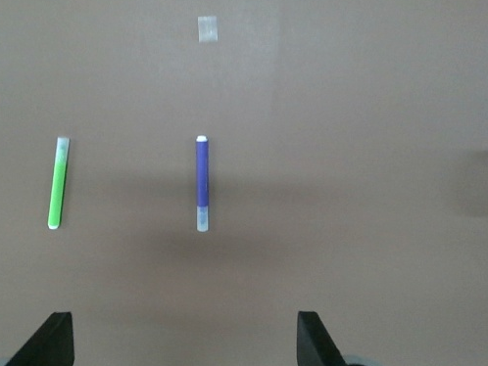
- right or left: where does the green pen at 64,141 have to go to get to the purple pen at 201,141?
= right
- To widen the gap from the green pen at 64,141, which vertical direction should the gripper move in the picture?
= down
